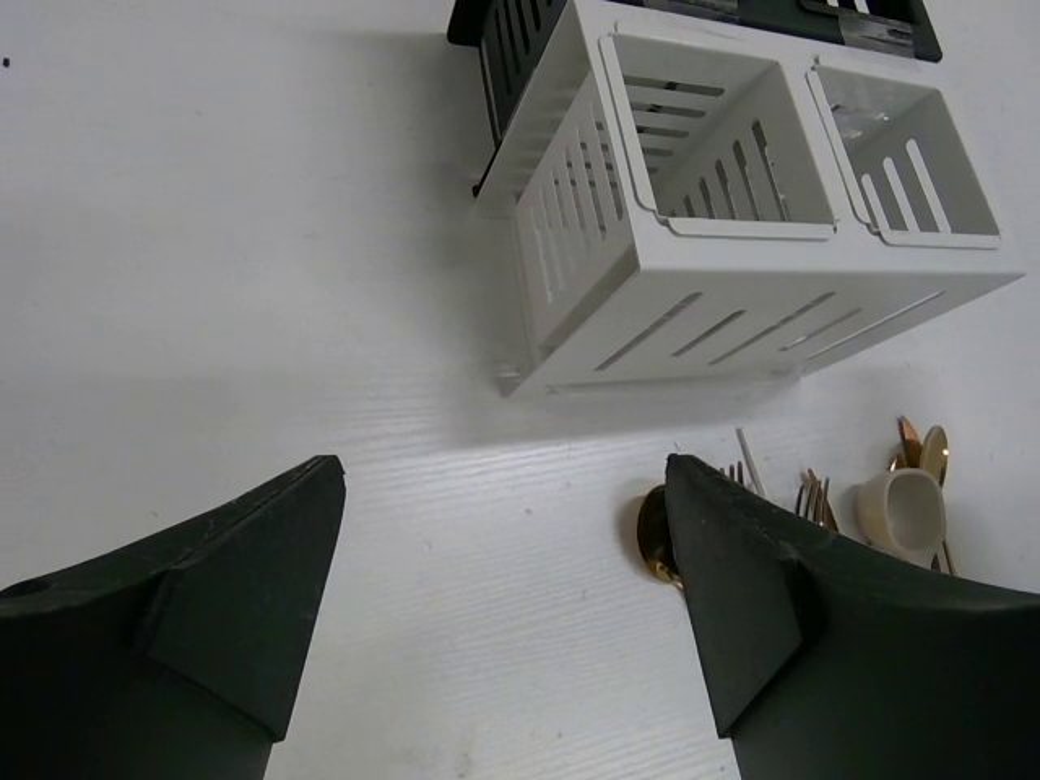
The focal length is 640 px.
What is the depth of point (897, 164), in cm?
29.3
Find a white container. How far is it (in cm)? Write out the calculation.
Location: (738, 202)
Edges: (485, 201), (976, 167)
Size in pixels = √((976 - 485)² + (201 - 167)²) = 492 px
Real size ≈ 22.0 cm
Depth = focal length · real size / size in pixels = 640 · 22.0 / 492 = 28.6 cm
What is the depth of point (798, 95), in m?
0.240
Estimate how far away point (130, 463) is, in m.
0.244
